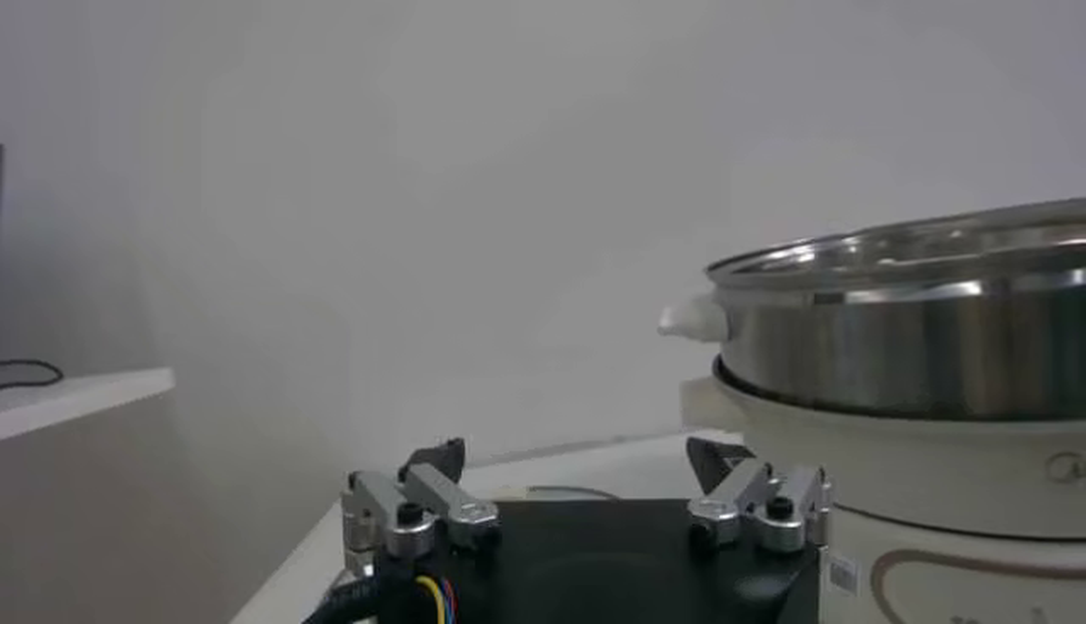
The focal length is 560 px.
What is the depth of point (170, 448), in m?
0.704
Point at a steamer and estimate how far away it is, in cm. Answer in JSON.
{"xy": [908, 323], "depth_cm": 24.9}
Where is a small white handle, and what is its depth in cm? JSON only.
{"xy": [693, 317], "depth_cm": 36.1}
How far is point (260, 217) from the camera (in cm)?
66.3
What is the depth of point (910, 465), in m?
0.259
